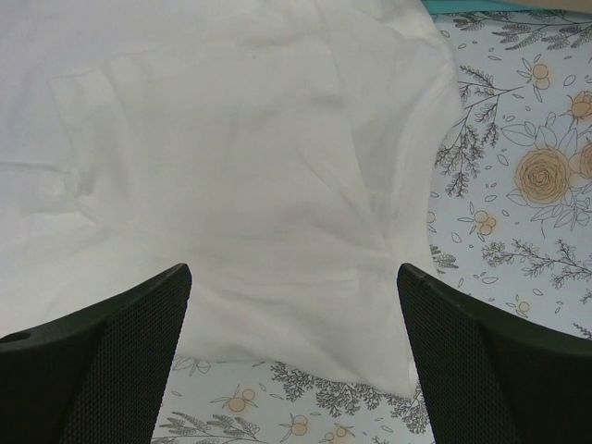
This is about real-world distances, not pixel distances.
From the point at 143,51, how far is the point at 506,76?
0.808ft

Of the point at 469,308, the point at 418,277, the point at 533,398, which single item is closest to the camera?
the point at 533,398

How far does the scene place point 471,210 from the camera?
251 millimetres

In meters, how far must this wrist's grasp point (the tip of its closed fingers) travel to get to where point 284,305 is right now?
0.108

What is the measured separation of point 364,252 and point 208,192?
114 millimetres

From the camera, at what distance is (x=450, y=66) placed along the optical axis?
24.5 centimetres

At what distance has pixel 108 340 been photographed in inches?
3.35

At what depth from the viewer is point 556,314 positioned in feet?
0.840

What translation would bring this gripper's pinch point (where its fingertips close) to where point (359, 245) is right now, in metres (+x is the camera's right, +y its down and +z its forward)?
(0.045, -0.006, 0.101)

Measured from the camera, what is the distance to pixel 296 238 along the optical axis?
249 mm

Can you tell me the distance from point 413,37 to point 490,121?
3.08 inches

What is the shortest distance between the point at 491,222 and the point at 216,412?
23.4 centimetres

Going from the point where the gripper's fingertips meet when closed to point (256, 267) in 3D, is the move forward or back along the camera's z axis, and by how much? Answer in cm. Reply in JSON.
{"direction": "forward", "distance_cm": 10.0}

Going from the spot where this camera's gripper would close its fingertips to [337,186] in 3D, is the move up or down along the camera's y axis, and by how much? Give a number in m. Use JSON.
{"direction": "up", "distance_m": 0.046}

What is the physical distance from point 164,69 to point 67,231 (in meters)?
0.128

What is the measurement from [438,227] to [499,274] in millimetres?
56

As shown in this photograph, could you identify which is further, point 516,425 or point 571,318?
point 571,318

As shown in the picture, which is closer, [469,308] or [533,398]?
[533,398]

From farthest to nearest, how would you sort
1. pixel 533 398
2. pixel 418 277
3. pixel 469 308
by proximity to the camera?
1. pixel 418 277
2. pixel 469 308
3. pixel 533 398

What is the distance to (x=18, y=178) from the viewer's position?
24.3 centimetres

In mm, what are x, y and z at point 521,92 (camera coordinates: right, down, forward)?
(155, -92, 247)

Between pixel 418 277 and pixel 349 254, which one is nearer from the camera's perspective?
pixel 418 277

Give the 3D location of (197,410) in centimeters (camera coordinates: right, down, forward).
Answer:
(-7.0, 13.0, 25.4)

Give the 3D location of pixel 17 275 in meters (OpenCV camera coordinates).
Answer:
(-0.191, 0.034, 0.246)

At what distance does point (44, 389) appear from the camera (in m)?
0.064

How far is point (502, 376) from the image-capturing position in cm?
7.3

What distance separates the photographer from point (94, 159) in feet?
0.798
